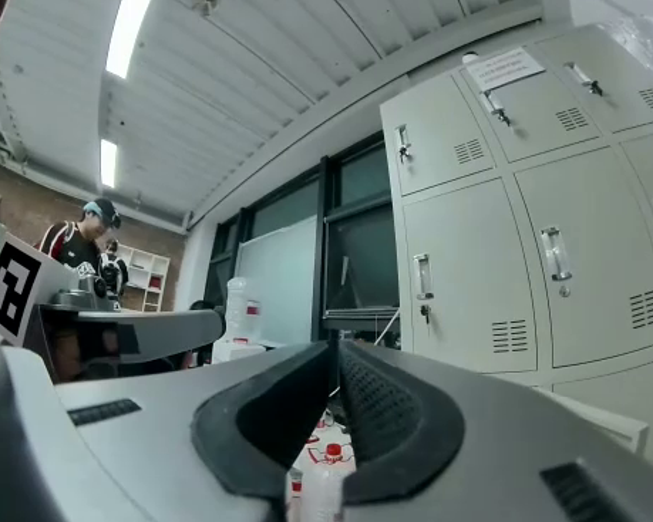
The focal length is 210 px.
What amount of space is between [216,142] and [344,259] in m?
2.057

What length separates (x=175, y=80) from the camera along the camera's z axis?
133.5cm

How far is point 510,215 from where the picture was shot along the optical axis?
0.373 m

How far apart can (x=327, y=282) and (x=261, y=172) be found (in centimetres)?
159.0

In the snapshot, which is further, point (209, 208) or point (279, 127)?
point (209, 208)

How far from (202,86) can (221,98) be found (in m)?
0.217

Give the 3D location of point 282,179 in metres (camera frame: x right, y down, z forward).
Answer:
(-0.544, -0.981, 2.467)

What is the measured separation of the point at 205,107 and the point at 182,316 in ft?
8.126

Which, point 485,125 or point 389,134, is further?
point 389,134

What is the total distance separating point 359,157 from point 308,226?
85.6 cm

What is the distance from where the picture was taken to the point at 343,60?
1.289 metres

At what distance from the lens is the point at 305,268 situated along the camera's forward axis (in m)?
1.972

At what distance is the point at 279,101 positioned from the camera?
1.687 meters

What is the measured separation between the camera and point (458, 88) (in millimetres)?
484

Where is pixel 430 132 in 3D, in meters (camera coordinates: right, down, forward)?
(0.315, -0.380, 0.538)

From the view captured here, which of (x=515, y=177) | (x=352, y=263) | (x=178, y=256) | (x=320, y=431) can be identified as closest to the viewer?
(x=515, y=177)

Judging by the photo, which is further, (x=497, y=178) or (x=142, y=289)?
(x=142, y=289)

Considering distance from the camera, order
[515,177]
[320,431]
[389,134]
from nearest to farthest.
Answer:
[515,177]
[389,134]
[320,431]

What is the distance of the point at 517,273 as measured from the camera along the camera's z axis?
0.351m

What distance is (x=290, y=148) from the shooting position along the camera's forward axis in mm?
2003

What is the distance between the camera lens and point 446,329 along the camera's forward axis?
432 millimetres

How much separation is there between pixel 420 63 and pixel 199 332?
1.901m

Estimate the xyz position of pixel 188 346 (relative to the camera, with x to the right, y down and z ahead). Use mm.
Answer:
(-99, 63, 138)
